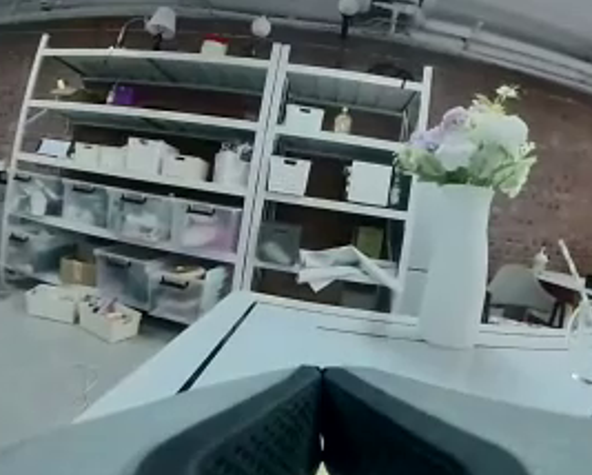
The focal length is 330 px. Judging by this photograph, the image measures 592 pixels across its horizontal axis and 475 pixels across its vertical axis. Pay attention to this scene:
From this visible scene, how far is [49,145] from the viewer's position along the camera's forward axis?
2.445 meters

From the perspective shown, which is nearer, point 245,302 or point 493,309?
point 245,302

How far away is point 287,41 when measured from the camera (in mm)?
2725

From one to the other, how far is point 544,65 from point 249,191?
9.219 feet

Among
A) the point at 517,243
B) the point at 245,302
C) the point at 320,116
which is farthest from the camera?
the point at 517,243

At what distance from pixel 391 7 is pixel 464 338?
8.634 ft

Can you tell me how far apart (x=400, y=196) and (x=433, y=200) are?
0.240 metres

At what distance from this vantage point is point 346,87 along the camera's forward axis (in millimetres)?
2202

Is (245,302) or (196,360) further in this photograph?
(245,302)

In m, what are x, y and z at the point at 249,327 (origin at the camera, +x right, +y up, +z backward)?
(-0.062, -0.120, -0.443)

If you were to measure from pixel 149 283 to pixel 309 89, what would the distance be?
1768 millimetres

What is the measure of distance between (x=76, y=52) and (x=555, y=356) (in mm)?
3196

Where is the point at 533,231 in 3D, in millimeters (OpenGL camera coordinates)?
(2196, 12, -2680)

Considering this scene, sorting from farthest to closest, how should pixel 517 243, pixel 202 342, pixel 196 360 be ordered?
pixel 517 243, pixel 202 342, pixel 196 360

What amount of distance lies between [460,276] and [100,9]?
3944 millimetres

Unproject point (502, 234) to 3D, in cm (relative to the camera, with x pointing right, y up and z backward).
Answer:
(186.1, 0.1, -271.0)

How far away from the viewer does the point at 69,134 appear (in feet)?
9.233

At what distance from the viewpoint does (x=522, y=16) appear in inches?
86.98

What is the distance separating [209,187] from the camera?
213.7 cm

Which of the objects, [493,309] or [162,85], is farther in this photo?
[162,85]

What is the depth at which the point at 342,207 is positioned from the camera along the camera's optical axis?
210.0 centimetres

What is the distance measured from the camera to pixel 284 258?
2.071 m

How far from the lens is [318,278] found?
1994mm
